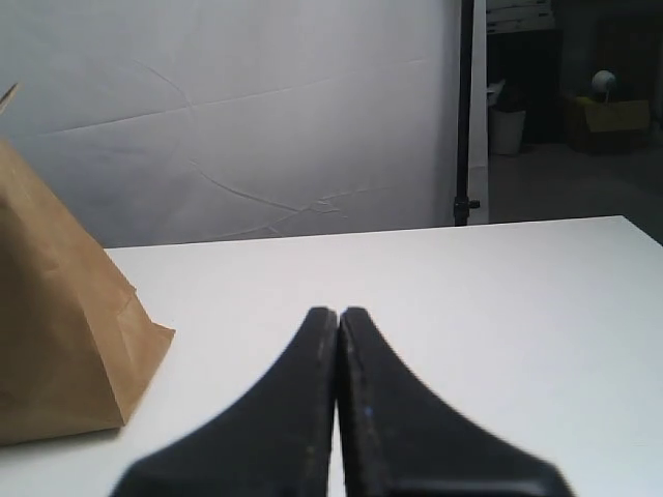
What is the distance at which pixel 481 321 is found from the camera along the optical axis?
1.663 feet

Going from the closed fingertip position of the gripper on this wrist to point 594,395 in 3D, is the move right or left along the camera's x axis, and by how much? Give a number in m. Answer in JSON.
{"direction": "right", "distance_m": 0.207}

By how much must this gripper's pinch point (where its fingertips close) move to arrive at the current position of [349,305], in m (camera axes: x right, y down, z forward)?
(0.019, 0.050, 0.430)

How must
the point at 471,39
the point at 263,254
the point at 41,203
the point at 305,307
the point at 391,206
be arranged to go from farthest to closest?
the point at 391,206, the point at 471,39, the point at 263,254, the point at 305,307, the point at 41,203

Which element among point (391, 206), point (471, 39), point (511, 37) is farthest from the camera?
point (511, 37)

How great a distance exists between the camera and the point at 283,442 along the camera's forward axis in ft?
0.20

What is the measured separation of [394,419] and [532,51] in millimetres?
3298

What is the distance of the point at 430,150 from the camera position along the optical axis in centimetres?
95.0

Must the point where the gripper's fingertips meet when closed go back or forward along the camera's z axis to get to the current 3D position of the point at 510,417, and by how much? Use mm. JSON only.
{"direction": "forward", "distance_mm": 272}

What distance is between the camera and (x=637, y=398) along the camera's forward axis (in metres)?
0.40

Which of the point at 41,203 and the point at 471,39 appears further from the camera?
the point at 471,39

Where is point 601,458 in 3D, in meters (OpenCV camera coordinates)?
(0.186, 0.158, 0.354)

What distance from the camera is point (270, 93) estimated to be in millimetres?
906

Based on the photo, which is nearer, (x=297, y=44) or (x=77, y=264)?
(x=77, y=264)

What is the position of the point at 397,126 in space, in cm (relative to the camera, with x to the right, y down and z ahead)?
(12.2, -18.4, 92.9)

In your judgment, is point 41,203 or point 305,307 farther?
point 305,307

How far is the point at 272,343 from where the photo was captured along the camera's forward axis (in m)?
0.50

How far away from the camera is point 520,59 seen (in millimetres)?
2993

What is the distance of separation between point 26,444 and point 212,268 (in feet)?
0.96

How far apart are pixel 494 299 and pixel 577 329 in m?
0.08

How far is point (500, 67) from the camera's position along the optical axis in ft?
9.89

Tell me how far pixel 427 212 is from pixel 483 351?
0.56 metres

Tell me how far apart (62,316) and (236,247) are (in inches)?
13.38

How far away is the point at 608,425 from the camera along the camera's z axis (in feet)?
1.24

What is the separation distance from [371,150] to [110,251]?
1.584 ft

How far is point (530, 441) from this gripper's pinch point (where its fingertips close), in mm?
312

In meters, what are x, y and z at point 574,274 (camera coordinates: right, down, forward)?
(0.273, 0.052, 0.576)
